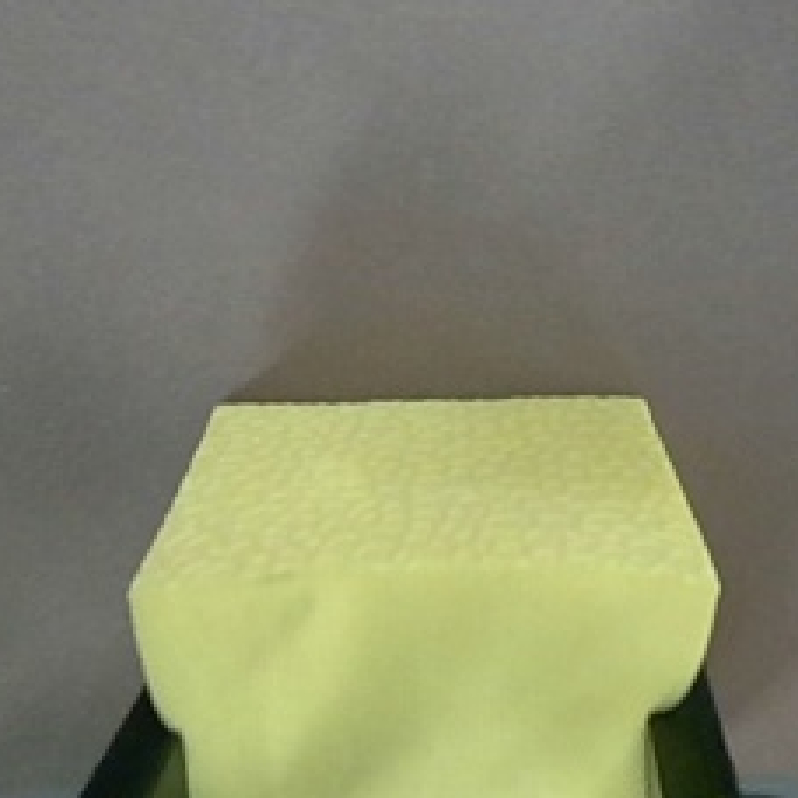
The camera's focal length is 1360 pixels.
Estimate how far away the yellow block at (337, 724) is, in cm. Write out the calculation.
Actual span ~ 4.7 cm
Edges: (173, 724), (642, 724)
Apparent span = 642 - 173 = 469 px
Distance = focal length * actual span / apparent span = 1360 * 4.7 / 469 = 13.6 cm
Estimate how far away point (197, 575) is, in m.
0.134
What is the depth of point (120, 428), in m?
0.190
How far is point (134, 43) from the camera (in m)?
0.182
